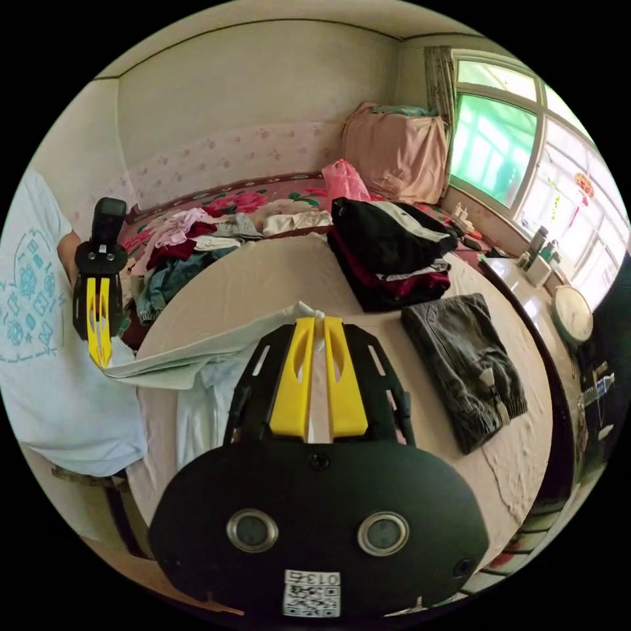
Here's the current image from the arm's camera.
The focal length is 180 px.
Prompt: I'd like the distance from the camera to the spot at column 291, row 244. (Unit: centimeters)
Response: 59.9 centimeters from the camera.

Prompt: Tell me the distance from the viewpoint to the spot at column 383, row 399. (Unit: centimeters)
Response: Maybe 6.6 centimeters.

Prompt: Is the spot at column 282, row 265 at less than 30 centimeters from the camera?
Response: no

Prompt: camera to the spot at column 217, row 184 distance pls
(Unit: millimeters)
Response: The depth is 1562 millimeters.

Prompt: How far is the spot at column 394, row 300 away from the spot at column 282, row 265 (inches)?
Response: Straight line: 13.1 inches.

